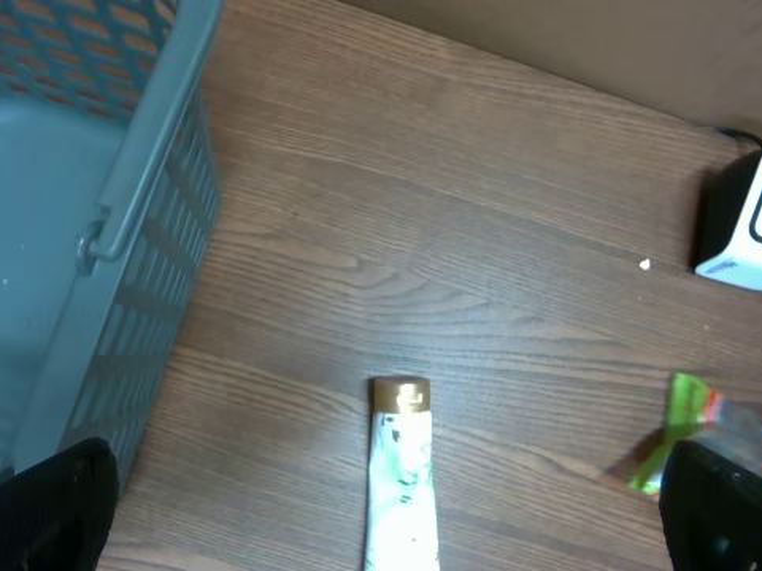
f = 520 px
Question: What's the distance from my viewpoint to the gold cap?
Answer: Around 43.0 cm.

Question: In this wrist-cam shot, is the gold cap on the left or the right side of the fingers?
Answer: Going by the photo, right.

